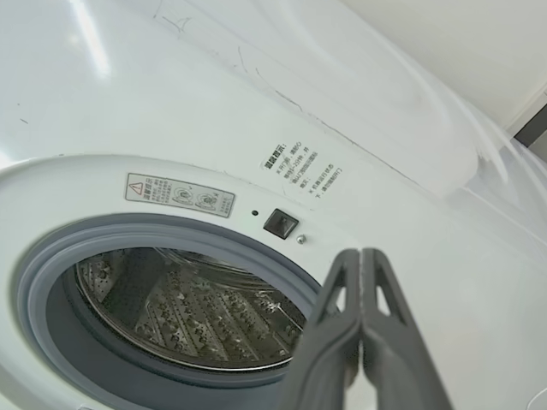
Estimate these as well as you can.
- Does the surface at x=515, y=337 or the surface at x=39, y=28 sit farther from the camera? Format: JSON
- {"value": "surface at x=515, y=337"}
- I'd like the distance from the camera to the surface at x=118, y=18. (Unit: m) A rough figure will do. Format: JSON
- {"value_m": 0.27}
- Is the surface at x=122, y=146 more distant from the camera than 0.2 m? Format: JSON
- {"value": true}
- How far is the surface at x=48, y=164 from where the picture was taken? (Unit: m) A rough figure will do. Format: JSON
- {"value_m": 0.35}
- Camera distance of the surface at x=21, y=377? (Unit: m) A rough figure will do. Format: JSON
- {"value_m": 0.54}
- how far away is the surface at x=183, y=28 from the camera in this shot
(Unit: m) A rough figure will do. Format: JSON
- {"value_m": 0.27}
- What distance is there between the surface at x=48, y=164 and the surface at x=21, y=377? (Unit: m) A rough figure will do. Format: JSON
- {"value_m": 0.33}
